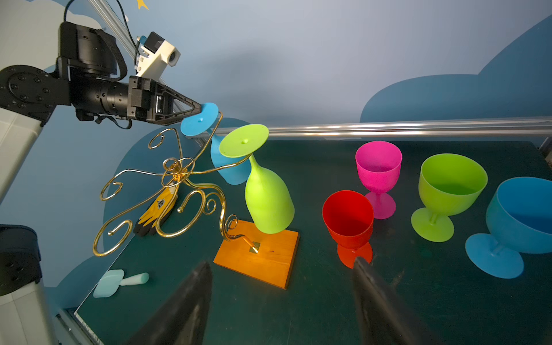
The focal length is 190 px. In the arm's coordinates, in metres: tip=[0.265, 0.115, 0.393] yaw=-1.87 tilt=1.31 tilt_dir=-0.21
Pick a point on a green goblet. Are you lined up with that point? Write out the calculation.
Green goblet: pixel (453, 177)
Going straight down, the gripper lands: below the image
Offset right in the image ≈ 0.255 m
Offset up in the image ≈ 0.199 m
Image right, in the arm's axes = (cos(yaw), sin(yaw)) = (cos(-1.87), sin(-1.87)) = (-0.295, -0.956)
Image up, in the arm's axes = (-sin(yaw), cos(yaw)) = (0.956, -0.295)
Move = offset right × image right + offset up × image up = 0.255 × (-0.295, -0.956) + 0.199 × (0.956, -0.295) = (0.115, -0.302) m
New position = tip + move = (0.265, 0.115) + (0.115, -0.302) = (0.380, -0.187) m
Length of the move = √(0.115² + (-0.302)²) = 0.323 m
Lined up (within 0.02 m)? 0.323 ≥ 0.02, so no
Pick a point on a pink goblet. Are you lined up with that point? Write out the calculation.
Pink goblet: pixel (378, 156)
Going straight down, the gripper lands: below the image
Offset right in the image ≈ 0.155 m
Offset up in the image ≈ 0.280 m
Image right, in the arm's axes = (cos(yaw), sin(yaw)) = (cos(-1.87), sin(-1.87)) = (-0.295, -0.956)
Image up, in the arm's axes = (-sin(yaw), cos(yaw)) = (0.956, -0.295)
Move = offset right × image right + offset up × image up = 0.155 × (-0.295, -0.956) + 0.280 × (0.956, -0.295) = (0.222, -0.231) m
New position = tip + move = (0.265, 0.115) + (0.222, -0.231) = (0.487, -0.116) m
Length of the move = √(0.222² + (-0.231)²) = 0.320 m
Lined up (within 0.02 m)? 0.320 ≥ 0.02, so no
